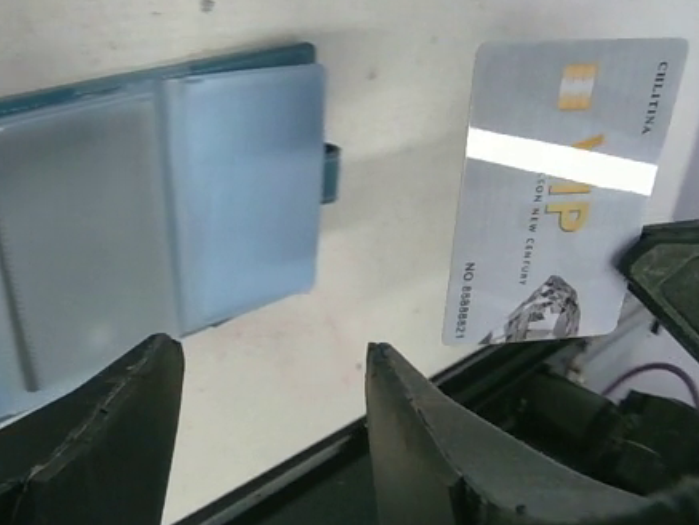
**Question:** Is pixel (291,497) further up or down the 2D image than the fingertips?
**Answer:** Down.

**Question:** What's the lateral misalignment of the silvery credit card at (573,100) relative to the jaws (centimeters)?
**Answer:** Right 7.2 centimetres.

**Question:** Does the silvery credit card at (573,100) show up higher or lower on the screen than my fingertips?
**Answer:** Higher.

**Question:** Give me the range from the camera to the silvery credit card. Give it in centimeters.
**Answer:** 16.5 centimetres.

